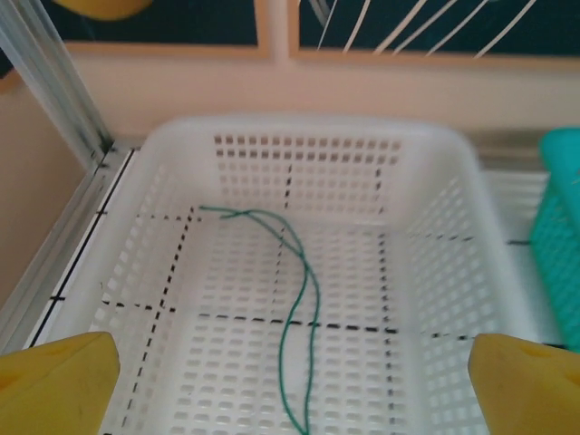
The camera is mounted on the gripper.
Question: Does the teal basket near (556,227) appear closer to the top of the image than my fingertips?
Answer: Yes.

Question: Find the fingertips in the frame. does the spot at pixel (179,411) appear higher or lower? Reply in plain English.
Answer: The spot at pixel (179,411) is lower in the frame.

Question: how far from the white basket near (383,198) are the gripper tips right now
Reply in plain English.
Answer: Right now, the white basket near (383,198) is 27.0 centimeters from the gripper tips.

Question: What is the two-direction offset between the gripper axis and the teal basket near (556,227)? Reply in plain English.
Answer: To line the gripper up with the teal basket near (556,227) in its own frame, it should move 21.2 centimeters to the right and 5.9 centimeters down.

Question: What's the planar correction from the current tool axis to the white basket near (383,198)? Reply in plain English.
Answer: The sideways and vertical offset from the gripper's axis to the white basket near (383,198) is 8.8 centimeters to the right and 6.2 centimeters down.

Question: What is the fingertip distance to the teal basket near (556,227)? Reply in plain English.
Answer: The teal basket near (556,227) lies roughly 28.7 centimeters from the fingertips.

